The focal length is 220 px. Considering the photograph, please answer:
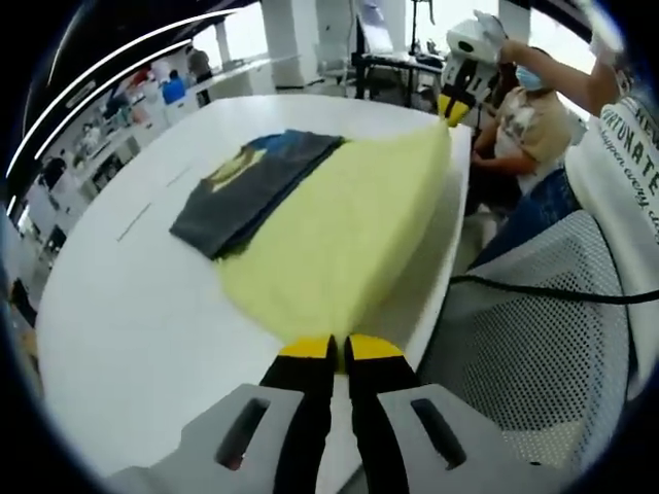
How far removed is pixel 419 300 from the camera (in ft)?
0.705

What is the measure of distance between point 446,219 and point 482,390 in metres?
0.222

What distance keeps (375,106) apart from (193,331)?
26.32 inches

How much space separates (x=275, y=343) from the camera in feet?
0.656

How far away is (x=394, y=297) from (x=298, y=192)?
0.189 m

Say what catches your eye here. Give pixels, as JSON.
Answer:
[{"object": "pale yellow garment", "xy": [340, 226]}, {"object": "white table", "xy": [134, 309]}]

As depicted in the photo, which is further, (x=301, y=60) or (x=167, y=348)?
(x=301, y=60)

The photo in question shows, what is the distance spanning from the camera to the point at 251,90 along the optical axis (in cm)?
213.1

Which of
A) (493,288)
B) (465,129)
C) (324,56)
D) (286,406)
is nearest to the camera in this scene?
(286,406)

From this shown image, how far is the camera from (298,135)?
412mm

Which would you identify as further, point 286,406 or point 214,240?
point 214,240

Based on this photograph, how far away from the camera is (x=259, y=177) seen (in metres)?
0.334

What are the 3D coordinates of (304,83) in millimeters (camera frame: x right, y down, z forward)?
(-603, -2794, 3047)

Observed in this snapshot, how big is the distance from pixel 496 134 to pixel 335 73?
2634 millimetres

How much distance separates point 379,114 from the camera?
49.8cm

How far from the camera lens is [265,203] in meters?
0.297

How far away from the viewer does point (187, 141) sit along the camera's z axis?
52.6cm

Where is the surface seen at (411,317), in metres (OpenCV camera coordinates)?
(0.074, 0.075, 0.205)
